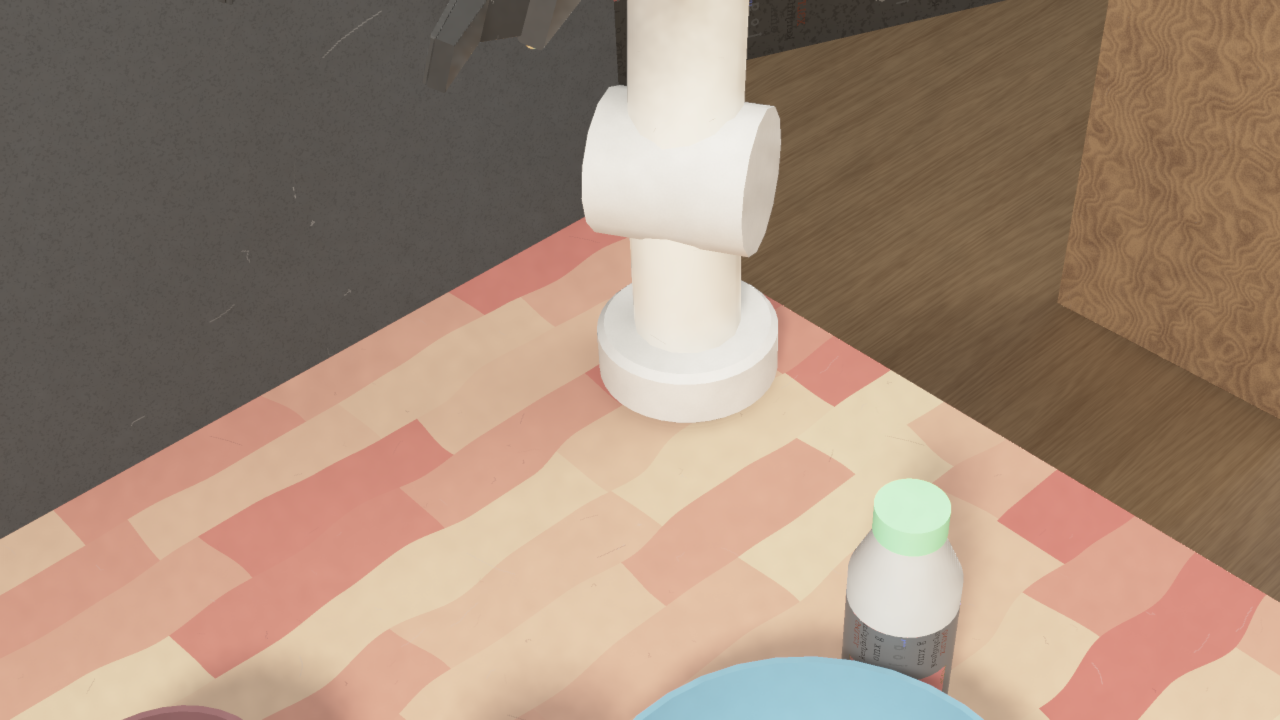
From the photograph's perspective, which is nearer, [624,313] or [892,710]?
[892,710]

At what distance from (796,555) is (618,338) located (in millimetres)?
159

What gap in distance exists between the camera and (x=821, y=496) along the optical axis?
2.608ft

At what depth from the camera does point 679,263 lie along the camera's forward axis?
2.602 feet

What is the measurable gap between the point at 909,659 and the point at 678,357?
246mm

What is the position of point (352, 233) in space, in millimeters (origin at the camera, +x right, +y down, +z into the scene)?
(-159, -70, 863)

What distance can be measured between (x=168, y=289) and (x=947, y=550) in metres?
0.418

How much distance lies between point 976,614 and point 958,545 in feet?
0.144

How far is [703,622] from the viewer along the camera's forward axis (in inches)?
28.94

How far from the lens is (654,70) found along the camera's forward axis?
73.6 cm

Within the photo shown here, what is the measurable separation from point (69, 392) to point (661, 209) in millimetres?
311

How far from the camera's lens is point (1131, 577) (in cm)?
74.6

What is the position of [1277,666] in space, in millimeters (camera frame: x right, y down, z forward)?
(287, 138, 702)

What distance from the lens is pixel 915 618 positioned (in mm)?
619

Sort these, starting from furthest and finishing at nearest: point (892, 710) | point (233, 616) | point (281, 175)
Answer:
point (281, 175) → point (233, 616) → point (892, 710)

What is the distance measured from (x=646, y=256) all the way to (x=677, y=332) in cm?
4.8

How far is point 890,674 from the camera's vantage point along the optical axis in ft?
2.063

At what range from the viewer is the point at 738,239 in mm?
761

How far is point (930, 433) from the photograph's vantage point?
827mm

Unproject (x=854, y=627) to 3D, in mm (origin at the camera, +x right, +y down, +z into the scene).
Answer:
(88, 110, 642)

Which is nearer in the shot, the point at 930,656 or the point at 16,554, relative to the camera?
the point at 930,656

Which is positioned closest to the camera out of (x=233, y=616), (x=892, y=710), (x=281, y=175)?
(x=892, y=710)

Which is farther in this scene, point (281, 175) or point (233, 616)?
point (281, 175)
